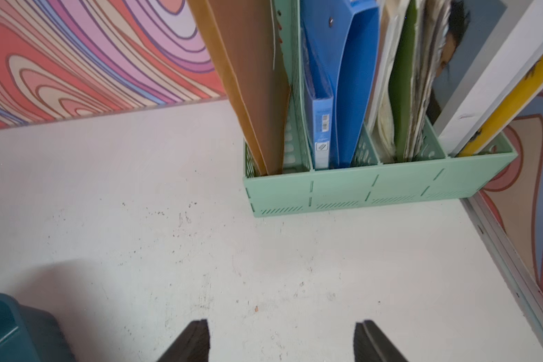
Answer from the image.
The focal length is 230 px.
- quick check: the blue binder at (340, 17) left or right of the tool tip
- Right
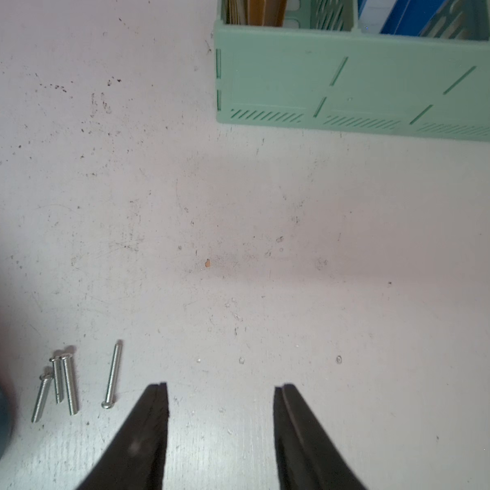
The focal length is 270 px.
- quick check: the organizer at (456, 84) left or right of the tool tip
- Right
